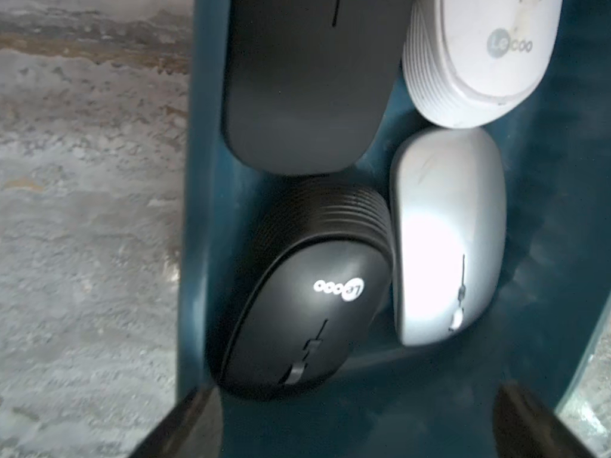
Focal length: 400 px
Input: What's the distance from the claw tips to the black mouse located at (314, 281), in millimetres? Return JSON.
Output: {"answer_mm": 52}
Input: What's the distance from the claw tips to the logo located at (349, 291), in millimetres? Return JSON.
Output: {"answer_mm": 56}
